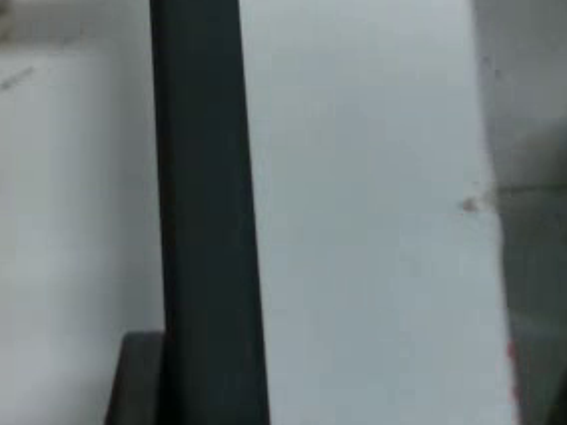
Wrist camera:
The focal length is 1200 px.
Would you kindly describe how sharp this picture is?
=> The picture is quite blurry, with soft edges and little fine detail.
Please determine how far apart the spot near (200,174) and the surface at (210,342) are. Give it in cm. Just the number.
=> 2.5
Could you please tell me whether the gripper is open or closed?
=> I can't tell, because no pair of gripper fingers is clearly visible in this photo.
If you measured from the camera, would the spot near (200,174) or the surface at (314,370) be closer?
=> spot near (200,174)
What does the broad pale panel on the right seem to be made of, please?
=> Possibly painted wood or laminate, though it's hard to be sure.
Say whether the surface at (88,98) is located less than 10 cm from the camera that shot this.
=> Nope.
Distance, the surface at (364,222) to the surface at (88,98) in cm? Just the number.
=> 6.6
